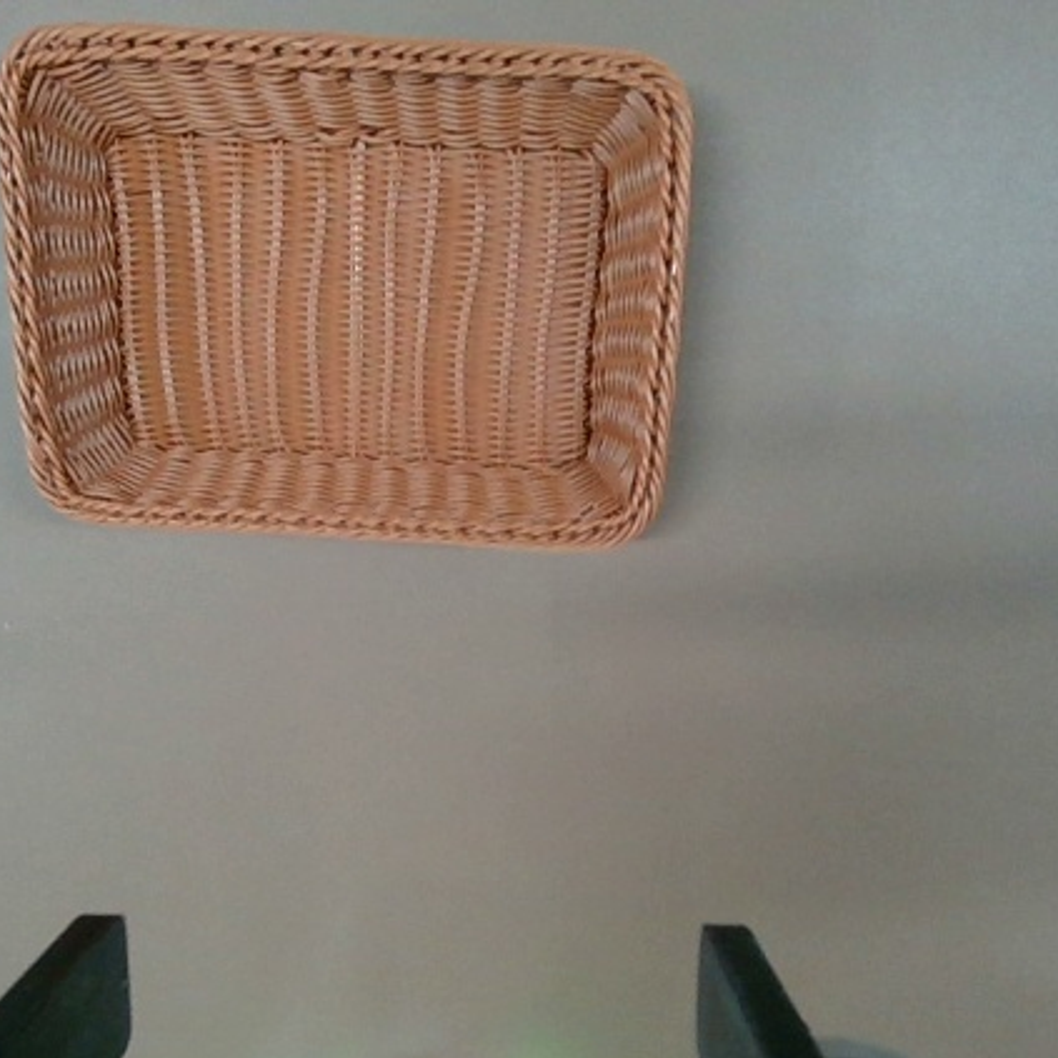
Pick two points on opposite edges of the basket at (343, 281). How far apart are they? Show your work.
Actual span ≈ 34.5 cm
Edge pixels: (9, 269), (681, 304)
Span in the image = √((681 - 9)² + (304 - 269)²) = 673 px
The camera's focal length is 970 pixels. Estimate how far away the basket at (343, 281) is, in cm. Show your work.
Depth = focal length × actual span / span in the image = 970 × 34.5 / 673 = 49.7 cm
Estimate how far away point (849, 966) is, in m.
0.67
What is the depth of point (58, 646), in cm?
61.7
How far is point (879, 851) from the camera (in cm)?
64.5
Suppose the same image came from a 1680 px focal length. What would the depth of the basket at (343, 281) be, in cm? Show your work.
Depth = focal length × actual span / span in the image = 1680 × 34.5 / 673 = 86.1 cm
